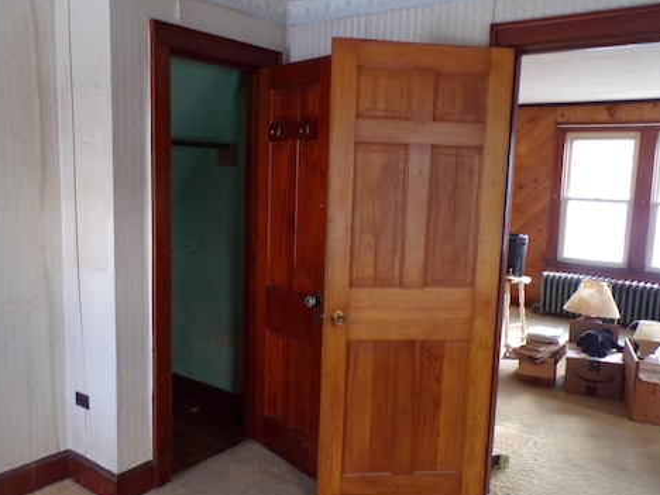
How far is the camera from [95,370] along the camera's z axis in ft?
8.41

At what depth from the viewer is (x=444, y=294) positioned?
248 centimetres

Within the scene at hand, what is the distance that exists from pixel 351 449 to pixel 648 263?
4894 millimetres

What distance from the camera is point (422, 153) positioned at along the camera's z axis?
2.39 meters

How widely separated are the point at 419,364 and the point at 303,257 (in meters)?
0.76

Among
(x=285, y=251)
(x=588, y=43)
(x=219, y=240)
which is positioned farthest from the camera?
(x=219, y=240)

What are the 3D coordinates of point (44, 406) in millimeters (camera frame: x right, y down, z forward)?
(-1325, 739, 2632)

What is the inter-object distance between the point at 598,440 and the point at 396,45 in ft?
8.50

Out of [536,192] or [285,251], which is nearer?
[285,251]

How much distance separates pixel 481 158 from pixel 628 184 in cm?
457

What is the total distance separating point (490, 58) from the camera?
2.37m

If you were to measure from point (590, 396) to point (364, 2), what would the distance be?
311 cm

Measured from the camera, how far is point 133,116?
95.8 inches

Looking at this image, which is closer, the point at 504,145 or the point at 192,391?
the point at 504,145

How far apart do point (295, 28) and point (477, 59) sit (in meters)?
1.12

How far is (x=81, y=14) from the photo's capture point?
2.40m

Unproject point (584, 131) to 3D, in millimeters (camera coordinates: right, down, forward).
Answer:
(2795, -1272, 6331)

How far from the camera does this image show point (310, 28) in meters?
3.00

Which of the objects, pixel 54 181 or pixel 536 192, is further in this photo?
pixel 536 192

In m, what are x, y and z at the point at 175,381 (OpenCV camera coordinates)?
(-1.06, 0.92, 3.89)

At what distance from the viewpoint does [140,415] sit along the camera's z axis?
2599 mm

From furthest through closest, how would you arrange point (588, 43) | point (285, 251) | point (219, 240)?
point (219, 240), point (285, 251), point (588, 43)

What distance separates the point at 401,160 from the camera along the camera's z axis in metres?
2.39
